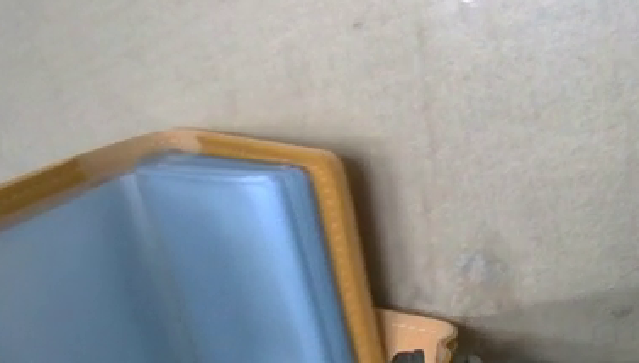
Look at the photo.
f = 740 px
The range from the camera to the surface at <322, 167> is 16 cm.
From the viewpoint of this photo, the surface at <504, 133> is 14 cm away.
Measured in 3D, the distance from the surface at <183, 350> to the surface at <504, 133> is 11 cm.
